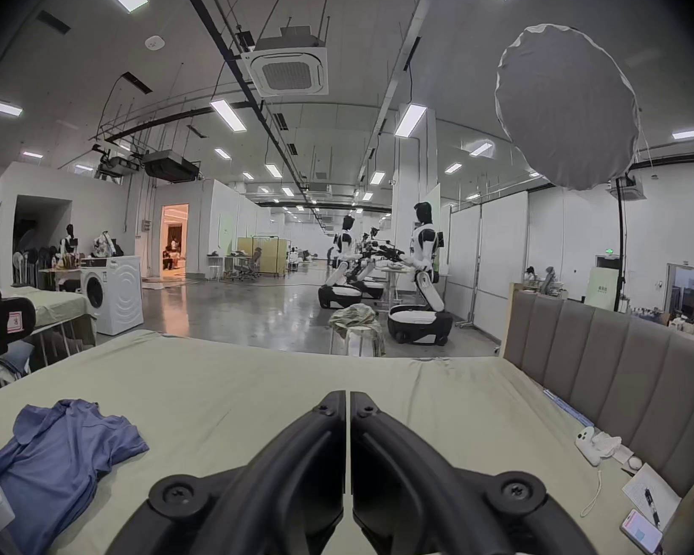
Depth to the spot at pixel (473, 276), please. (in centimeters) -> around 325.7 centimeters
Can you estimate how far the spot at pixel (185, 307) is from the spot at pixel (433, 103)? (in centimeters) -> around 736.1 centimeters
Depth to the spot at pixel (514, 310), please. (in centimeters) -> around 96.6 centimeters
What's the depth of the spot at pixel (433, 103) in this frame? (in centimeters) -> around 514.8 centimeters
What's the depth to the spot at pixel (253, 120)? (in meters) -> around 6.032 meters
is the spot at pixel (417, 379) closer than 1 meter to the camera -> yes
